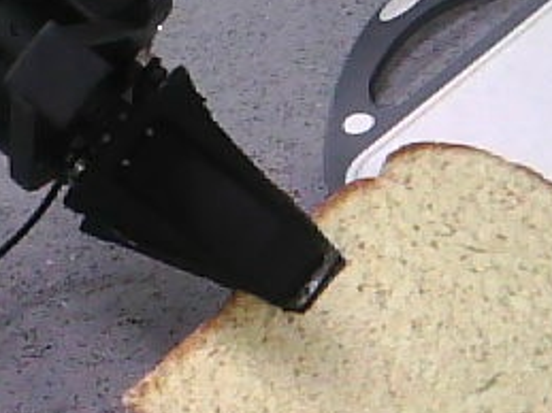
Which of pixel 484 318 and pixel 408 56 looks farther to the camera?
pixel 408 56

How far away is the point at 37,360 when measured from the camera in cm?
47.0

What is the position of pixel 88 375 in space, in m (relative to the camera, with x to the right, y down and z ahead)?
(-0.083, 0.075, 0.455)

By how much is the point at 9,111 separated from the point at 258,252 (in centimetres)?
8.5

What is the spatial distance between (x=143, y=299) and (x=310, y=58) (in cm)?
18.9

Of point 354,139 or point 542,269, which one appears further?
point 354,139

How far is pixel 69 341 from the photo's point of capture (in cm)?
47.5

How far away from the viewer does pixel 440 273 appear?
1.062 ft

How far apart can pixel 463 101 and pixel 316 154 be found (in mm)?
75

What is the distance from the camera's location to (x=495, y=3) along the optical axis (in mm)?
589

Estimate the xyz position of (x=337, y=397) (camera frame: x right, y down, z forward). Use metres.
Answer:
(0.018, 0.056, 0.309)

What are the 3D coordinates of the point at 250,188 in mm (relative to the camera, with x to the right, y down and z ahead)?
(-8, -5, 314)

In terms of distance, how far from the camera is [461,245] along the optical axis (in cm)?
32.7

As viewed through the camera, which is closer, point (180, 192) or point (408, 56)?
point (180, 192)

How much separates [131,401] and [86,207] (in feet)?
0.21

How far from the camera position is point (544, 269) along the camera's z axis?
1.054 ft

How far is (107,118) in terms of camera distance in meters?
0.30

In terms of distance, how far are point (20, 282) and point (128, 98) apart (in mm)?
239

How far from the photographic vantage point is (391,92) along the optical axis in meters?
0.55

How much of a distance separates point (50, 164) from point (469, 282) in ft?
0.43

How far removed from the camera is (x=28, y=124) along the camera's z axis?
281 mm

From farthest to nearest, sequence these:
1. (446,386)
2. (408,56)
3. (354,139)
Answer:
(408,56), (354,139), (446,386)

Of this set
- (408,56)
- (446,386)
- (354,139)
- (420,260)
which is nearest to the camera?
(446,386)
